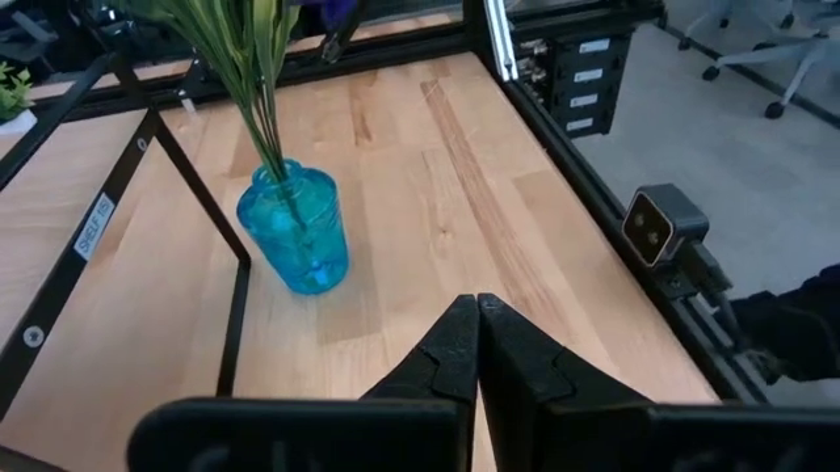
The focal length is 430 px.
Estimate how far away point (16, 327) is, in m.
0.150
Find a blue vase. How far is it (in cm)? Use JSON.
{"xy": [295, 244], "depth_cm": 29.5}
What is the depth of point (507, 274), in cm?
33.3
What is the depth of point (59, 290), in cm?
16.8
